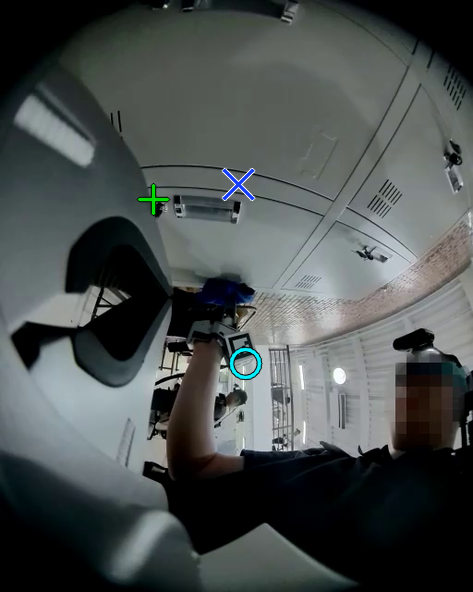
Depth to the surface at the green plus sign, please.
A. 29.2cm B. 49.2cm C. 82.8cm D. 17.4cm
D
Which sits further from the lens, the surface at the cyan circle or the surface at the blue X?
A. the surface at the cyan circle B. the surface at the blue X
A
